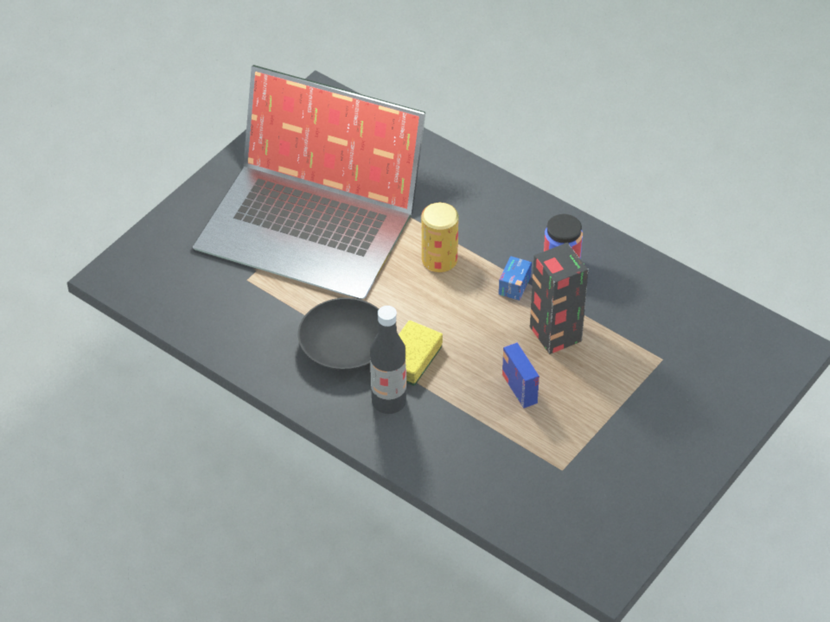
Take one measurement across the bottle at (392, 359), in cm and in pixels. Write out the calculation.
True span: about 5.9 cm
Endpoints: (370, 359), (405, 359)
Span in pixels = 405 - 370 = 35 px
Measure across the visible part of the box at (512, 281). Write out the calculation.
True span: about 7.4 cm
Endpoints: (506, 296), (523, 260)
Span in pixels = sqrt((523 - 506)^2 + (296 - 260)^2) = 40 px
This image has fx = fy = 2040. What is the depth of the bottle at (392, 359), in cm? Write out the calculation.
Depth = focal length * true span / span in pixels = 2040 * 5.9 / 35 = 343.9 cm
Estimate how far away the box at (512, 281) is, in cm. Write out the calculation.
Depth = focal length * true span / span in pixels = 2040 * 7.4 / 40 = 377.4 cm
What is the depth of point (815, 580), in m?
4.122
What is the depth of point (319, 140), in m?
3.783
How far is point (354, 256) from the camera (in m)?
3.719
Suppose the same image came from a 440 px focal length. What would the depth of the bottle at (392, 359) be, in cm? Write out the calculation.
Depth = focal length * true span / span in pixels = 440 * 5.9 / 35 = 74.2 cm
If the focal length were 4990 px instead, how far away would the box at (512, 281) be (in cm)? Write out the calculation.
Depth = focal length * true span / span in pixels = 4990 * 7.4 / 40 = 923.1 cm
